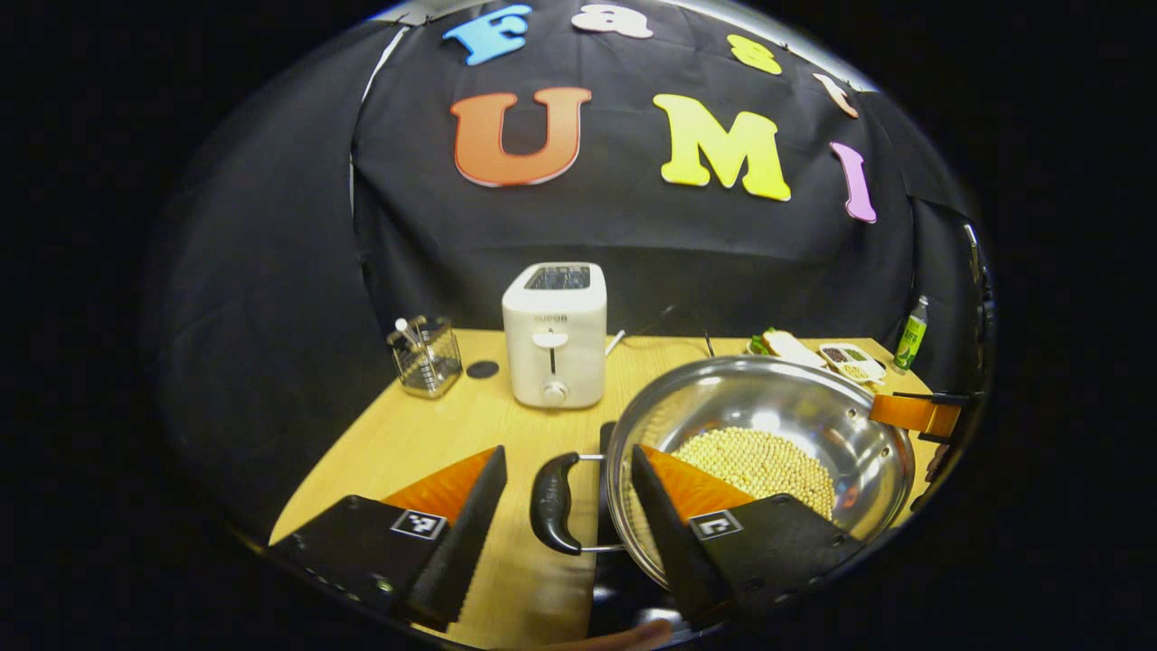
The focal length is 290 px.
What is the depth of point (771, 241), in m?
0.533
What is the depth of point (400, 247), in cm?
53.2
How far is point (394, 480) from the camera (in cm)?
21.3
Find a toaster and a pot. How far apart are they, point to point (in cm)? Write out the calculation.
Toaster: at (556, 295), depth ≈ 30.7 cm
Pot: at (769, 394), depth ≈ 23.1 cm
Gap in the image plane ≈ 24.0 cm
Depth gap = 30.7 - 23.1 = 7.6 cm
Straight-line distance = sqrt(gap in the image plane^2 + depth gap^2) = sqrt(24.0^2 + 7.6^2) = 25.2 cm
